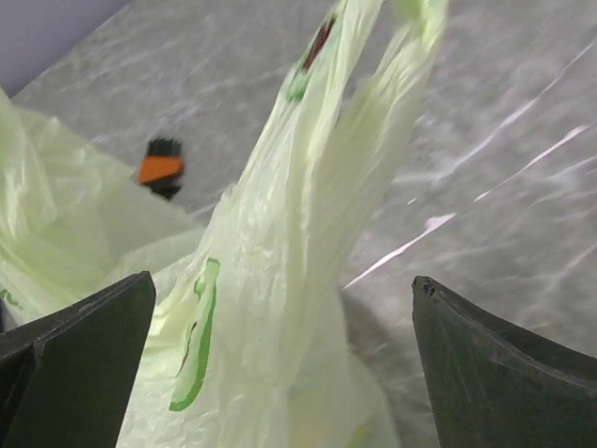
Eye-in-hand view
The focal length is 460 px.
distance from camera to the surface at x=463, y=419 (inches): 4
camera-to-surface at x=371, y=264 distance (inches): 14
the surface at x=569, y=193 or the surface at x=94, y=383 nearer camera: surface at x=94, y=383
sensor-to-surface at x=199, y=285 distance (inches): 7
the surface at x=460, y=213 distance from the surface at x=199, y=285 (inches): 9
